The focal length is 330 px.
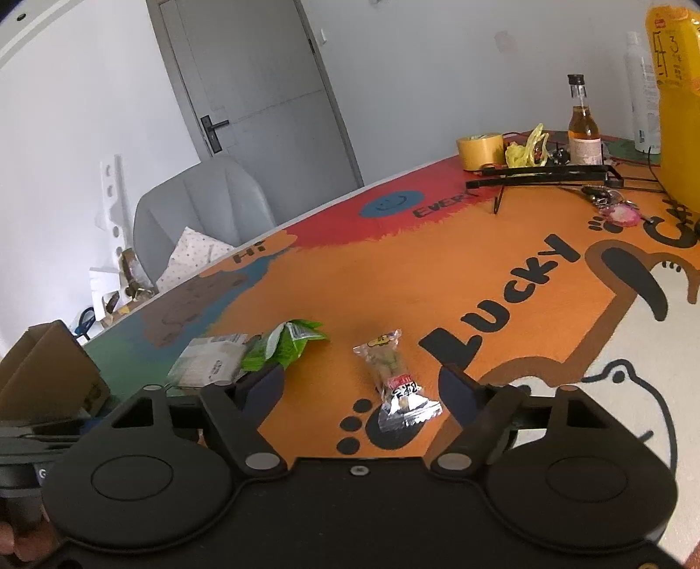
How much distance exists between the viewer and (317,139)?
186.5cm

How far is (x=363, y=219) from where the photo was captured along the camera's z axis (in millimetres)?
443

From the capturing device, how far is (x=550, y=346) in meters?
0.176

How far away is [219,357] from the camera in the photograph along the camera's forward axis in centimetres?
22.2

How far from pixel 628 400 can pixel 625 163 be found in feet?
1.486

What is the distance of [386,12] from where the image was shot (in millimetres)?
949

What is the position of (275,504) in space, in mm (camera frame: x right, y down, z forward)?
(-14, 36, 45)

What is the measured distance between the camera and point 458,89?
0.920m

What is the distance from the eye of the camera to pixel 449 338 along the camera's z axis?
8.37 inches

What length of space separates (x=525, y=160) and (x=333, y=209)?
310 mm

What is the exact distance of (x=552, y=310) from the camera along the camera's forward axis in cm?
19.9

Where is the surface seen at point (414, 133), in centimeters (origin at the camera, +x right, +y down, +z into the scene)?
(23.8, -67.7, 130.1)

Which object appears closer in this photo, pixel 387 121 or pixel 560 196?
pixel 560 196

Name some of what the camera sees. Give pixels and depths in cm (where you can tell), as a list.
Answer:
- grey door (263,79): 157.4 cm
- small clear candy-style packet (394,377)

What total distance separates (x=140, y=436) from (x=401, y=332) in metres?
0.194

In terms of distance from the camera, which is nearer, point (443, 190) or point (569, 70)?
point (443, 190)

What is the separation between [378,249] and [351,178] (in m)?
1.840

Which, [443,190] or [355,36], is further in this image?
[355,36]
